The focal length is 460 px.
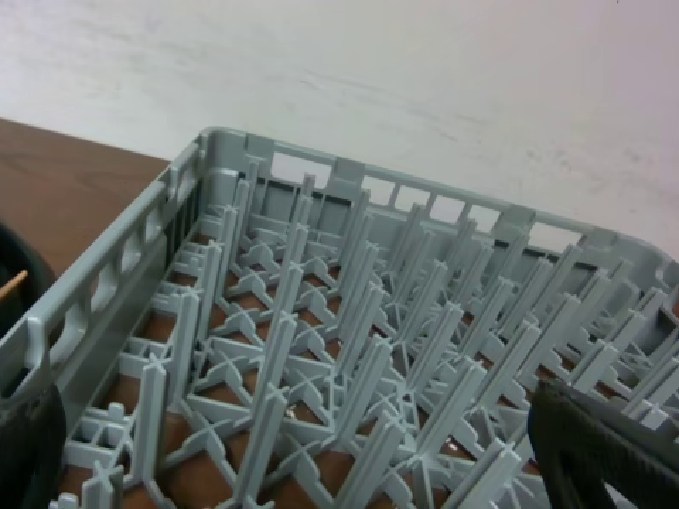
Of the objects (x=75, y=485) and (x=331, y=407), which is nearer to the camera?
(x=75, y=485)

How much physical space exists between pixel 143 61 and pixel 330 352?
406 mm

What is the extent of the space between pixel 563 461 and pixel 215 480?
0.219 meters

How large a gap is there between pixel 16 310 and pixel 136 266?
86 millimetres

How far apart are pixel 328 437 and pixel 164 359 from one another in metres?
0.117

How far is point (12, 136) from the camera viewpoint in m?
0.519

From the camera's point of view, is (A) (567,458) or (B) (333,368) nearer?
(A) (567,458)

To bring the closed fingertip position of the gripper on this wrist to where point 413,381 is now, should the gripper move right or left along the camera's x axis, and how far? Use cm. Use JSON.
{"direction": "right", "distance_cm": 6.5}

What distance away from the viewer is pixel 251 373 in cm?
32.0

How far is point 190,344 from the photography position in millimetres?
268

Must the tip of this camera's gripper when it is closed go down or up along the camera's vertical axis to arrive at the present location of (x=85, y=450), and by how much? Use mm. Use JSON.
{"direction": "down", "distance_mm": 67}

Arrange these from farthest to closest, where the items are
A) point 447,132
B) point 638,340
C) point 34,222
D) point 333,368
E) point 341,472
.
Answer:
point 447,132 → point 638,340 → point 34,222 → point 333,368 → point 341,472

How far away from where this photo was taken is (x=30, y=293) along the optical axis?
0.294m

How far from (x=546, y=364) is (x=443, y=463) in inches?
6.71

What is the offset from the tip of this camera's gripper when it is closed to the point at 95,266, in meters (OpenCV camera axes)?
(-0.113, -0.028, 0.124)

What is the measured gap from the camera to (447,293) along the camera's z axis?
47.9 centimetres

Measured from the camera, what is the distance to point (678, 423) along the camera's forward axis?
37.2 cm

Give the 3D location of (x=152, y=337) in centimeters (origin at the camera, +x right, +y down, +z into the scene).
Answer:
(-13.8, 6.1, 32.5)

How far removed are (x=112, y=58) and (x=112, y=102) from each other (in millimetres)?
52

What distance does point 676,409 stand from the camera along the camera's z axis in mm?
379

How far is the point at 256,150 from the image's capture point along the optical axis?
0.440m

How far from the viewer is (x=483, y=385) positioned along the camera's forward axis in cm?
35.3

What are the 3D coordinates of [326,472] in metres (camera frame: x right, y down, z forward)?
(-0.009, 0.133, 0.280)

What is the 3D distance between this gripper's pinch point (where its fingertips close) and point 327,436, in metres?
0.219

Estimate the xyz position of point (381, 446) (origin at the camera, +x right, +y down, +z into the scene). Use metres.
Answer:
(0.021, 0.100, 0.242)

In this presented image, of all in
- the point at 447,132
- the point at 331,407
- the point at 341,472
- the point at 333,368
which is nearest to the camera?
the point at 341,472

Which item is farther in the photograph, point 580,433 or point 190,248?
point 190,248
